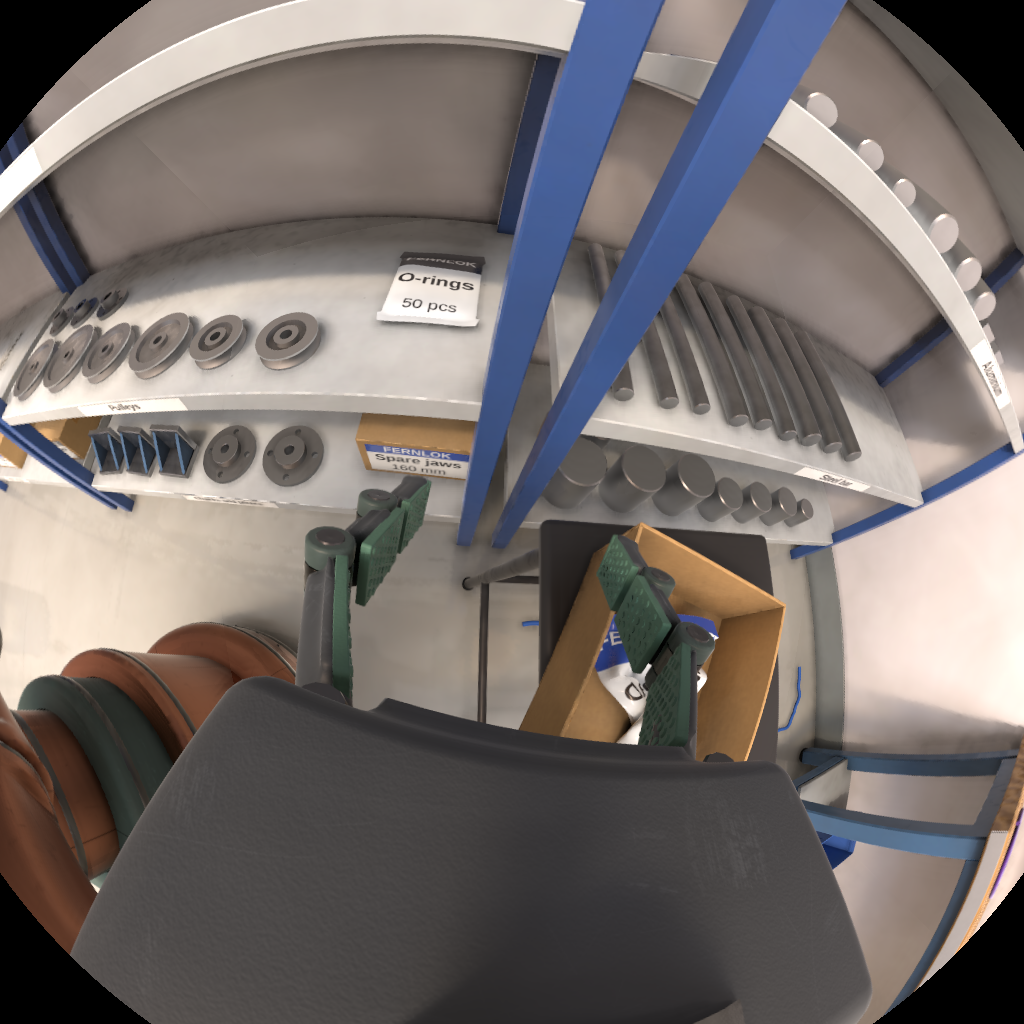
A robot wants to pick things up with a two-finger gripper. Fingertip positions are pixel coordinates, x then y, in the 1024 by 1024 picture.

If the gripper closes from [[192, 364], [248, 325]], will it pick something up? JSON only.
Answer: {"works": true}

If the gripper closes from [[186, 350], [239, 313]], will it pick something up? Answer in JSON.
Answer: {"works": false, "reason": "slips"}

